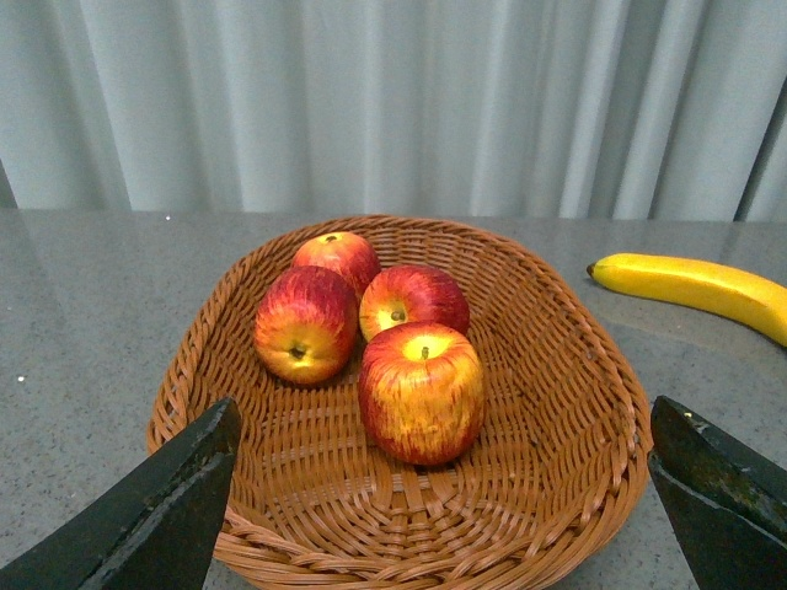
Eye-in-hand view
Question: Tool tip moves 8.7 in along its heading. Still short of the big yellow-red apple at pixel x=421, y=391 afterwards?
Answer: No

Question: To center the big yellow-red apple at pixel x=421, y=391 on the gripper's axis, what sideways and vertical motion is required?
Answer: Right: 0.2 in, then down: 3.4 in

